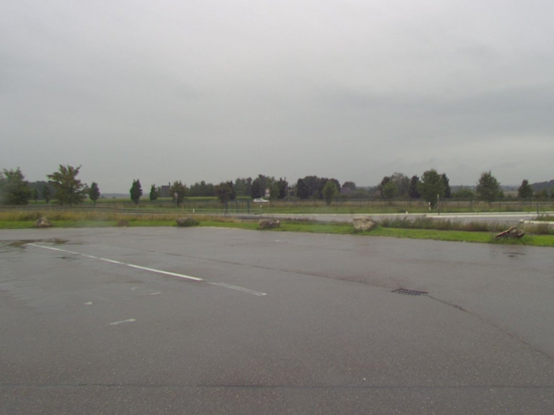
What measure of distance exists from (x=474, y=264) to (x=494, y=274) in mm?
1105

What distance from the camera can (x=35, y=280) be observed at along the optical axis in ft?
31.4

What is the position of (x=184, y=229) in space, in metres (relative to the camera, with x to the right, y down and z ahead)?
(-4.84, 1.13, 25.70)

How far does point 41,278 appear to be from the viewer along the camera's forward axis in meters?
10.1

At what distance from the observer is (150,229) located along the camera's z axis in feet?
87.8

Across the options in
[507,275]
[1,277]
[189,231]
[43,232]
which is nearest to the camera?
[507,275]

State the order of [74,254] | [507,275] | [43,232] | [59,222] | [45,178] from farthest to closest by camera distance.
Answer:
[45,178]
[59,222]
[43,232]
[74,254]
[507,275]

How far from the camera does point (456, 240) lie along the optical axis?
45.7 ft

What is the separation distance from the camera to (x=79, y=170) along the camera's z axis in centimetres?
8026

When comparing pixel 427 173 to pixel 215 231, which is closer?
pixel 215 231

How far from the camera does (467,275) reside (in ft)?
26.9

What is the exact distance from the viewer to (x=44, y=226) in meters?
29.6

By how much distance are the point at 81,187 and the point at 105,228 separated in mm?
55611

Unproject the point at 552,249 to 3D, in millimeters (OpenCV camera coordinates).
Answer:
(6746, 1013, 11113)

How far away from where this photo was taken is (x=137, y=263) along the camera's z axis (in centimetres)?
1203

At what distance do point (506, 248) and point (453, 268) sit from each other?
14.7 feet

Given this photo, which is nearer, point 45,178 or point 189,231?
point 189,231

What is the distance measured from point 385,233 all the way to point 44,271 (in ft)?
35.6

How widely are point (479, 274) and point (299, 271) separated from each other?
3.43m

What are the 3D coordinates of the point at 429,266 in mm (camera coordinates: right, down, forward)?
(3104, 1155, 9413)

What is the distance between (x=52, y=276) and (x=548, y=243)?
11.8 meters

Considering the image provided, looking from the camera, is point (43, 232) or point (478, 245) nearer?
point (478, 245)

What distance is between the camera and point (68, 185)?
77057mm
